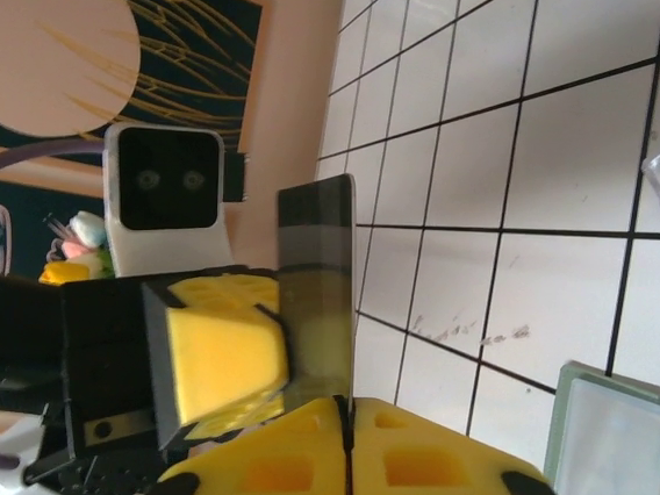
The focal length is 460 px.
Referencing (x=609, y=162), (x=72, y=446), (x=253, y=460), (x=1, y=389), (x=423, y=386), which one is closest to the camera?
(x=253, y=460)

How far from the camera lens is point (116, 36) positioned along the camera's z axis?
0.67 metres

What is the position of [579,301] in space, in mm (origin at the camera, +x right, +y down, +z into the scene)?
(152, 33, 275)

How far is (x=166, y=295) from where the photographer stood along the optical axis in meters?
0.14

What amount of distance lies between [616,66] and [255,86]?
1.885ft

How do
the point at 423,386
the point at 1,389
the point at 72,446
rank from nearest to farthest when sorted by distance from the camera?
the point at 72,446 → the point at 1,389 → the point at 423,386

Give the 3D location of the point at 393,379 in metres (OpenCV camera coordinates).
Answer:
(0.062, 0.128, 0.443)

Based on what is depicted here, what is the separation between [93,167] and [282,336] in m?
0.65

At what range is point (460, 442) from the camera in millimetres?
69

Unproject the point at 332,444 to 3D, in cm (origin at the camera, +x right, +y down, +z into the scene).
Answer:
(0.0, 3.0, 7.0)

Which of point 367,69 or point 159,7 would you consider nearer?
point 367,69

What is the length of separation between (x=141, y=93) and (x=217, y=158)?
568 mm

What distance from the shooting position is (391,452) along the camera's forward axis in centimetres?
6.8

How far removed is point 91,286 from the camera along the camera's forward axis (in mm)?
174

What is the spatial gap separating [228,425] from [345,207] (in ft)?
0.31

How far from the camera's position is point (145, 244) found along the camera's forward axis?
0.624 ft

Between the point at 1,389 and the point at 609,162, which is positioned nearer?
the point at 1,389

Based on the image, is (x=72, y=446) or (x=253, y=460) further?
(x=72, y=446)

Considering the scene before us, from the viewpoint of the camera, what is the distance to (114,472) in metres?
0.27

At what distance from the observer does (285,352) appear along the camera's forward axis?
0.12 m

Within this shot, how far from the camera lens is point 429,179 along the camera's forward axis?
0.44 m

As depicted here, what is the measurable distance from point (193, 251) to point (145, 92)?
0.58 meters

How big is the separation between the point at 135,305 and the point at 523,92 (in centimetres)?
30.8
